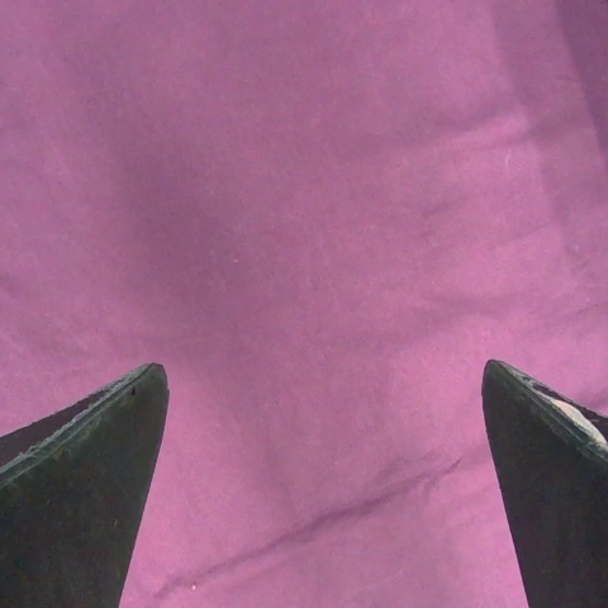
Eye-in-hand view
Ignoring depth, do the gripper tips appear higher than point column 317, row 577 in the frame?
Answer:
yes
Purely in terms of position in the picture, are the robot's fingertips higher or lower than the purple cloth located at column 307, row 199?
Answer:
lower
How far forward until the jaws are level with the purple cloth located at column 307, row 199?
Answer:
110 mm
